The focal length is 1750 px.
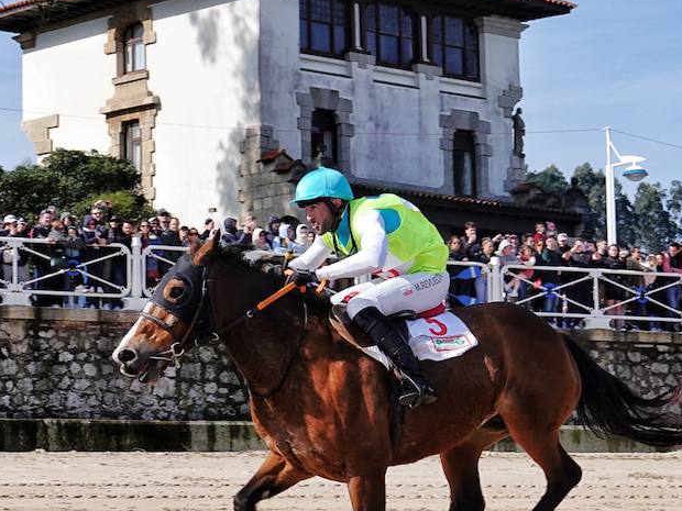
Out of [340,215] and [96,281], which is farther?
[96,281]

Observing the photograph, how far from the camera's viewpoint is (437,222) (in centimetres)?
4106

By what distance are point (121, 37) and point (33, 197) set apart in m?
6.06

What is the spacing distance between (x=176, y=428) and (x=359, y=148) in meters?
23.8

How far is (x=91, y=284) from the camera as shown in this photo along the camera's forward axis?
21027 millimetres

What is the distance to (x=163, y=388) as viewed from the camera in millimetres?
21253

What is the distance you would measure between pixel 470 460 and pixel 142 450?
8.77 m

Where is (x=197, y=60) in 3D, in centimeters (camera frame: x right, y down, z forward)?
(-335, -454, 4113)

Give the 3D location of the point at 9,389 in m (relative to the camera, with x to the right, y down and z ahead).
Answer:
(-3.84, 1.55, 20.34)

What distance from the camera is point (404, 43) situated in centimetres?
4345

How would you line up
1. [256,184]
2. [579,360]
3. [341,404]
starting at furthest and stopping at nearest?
[256,184] > [579,360] > [341,404]

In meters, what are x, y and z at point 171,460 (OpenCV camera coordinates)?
(-1.68, 2.03, 17.28)

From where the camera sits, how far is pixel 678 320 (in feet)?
81.0

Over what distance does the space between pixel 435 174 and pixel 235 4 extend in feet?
22.1

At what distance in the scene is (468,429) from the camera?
968 cm

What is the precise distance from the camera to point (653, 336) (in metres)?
24.4

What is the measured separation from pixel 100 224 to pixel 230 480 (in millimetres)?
6877

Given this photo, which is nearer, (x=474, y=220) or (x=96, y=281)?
(x=96, y=281)

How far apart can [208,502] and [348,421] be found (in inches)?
205

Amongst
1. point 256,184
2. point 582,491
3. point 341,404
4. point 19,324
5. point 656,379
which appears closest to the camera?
point 341,404

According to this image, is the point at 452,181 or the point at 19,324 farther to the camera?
the point at 452,181

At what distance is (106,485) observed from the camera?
14710mm

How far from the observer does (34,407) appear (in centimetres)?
2049
